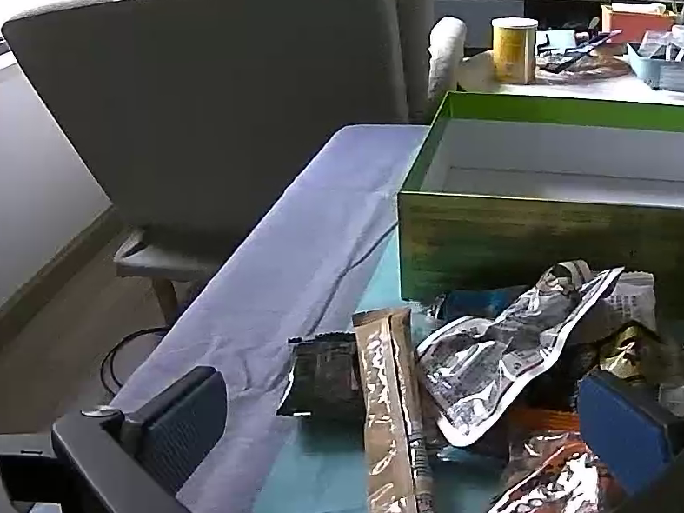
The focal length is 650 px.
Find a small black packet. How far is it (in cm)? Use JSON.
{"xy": [325, 383], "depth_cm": 29.5}
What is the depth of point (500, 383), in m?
0.27
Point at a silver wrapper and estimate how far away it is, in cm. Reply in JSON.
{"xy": [503, 356], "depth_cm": 28.1}
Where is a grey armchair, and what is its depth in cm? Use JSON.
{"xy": [223, 77], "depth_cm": 81.3}
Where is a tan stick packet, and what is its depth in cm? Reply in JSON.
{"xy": [393, 426], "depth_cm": 26.8}
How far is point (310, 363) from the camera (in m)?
0.31
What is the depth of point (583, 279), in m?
0.30
